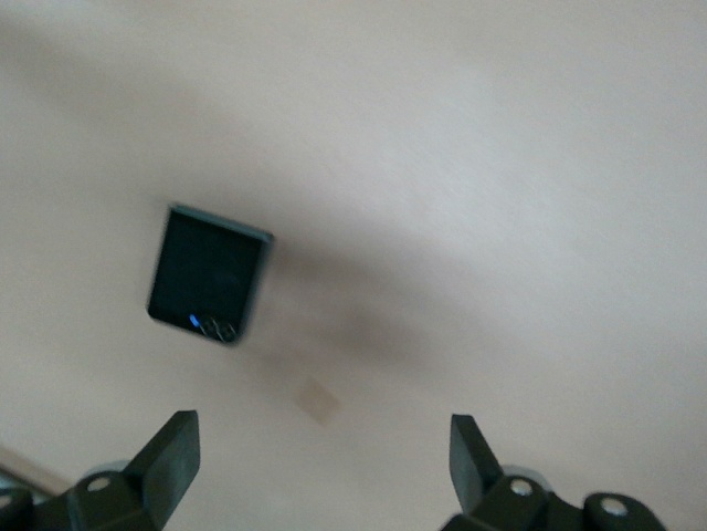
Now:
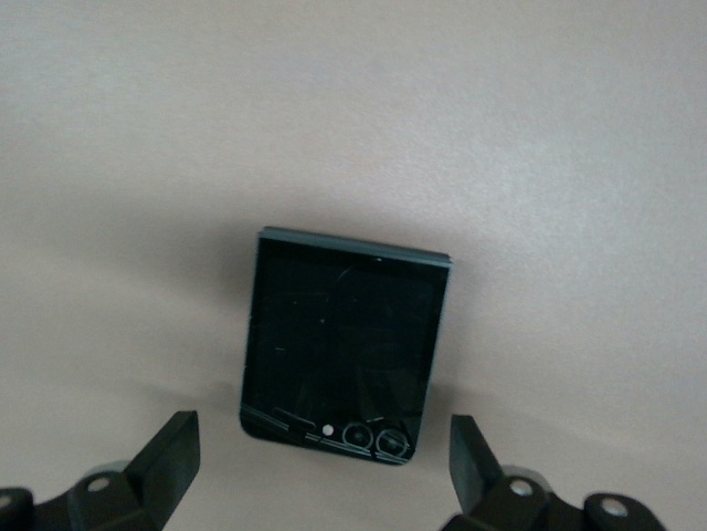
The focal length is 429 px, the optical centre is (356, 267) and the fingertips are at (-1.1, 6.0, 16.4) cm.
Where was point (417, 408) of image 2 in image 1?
[240, 313]
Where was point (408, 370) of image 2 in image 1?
[238, 292]
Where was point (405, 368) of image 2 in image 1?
[237, 291]
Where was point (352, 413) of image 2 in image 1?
[207, 311]
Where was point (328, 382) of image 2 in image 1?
[197, 293]
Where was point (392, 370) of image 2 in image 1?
[230, 291]
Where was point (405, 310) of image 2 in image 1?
[241, 260]
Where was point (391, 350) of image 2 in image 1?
[231, 280]
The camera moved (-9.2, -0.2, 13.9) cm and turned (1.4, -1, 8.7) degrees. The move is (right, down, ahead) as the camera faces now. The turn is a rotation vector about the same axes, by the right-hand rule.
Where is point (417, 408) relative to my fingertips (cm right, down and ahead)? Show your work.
In image 1: (240, 313)
Lens distortion: small
With the camera's turn undone = (240, 313) rotated by (-1.4, 1, -8.7) degrees = (257, 340)
Shift in x = 257 − 417 = -160 px
Pixels from centre = 257 − 356 = -99 px
Depth = (focal length × move right − pixels from centre × move ahead) / shift = (429 × (-9.2) − (-99) × 13.9) / (-160) = (-3946.8 − (-1376.1)) / (-160) = -2570.7 / (-160) = 16.1 cm
Right of the camera = (x − centre x) × depth / focal length = (417 − 356) × 16.1 / 429 = 2.3 cm
Down from the camera = (y − centre y) × depth / focal length = (408 − 267) × 16.1 / 429 = 5.3 cm
Offset = (right, down, depth) − fingertips = (2.3, 5.3, 16.1) − (-1.1, 6.0, 16.4) = (3.4, -0.7, -0.3) cm
If I closed now, would that point be between the fingertips? maybe
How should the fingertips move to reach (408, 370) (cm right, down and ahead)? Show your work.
In image 1: (238, 292)
Lens distortion: small
With the camera's turn undone = (238, 292) rotated by (-1.4, 1, -8.7) degrees = (252, 319)
Shift in x = 252 − 408 = -156 px
Pixels from centre = 252 − 356 = -104 px
Depth = (focal length × move right − pixels from centre × move ahead) / shift = (429 × (-9.2) − (-104) × 13.9) / (-156) = (-3946.8 − (-1445.6)) / (-156) = -2501.2 / (-156) = 16.0 cm
Right of the camera = (x − centre x) × depth / focal length = (408 − 356) × 16.0 / 429 = 1.9 cm
Down from the camera = (y − centre y) × depth / focal length = (370 − 267) × 16.0 / 429 = 3.8 cm
Offset = (right, down, depth) − fingertips = (1.9, 3.8, 16.0) − (-1.1, 6.0, 16.4) = (3.0, -2.2, -0.4) cm
If I closed now, would that point be between the fingertips? no
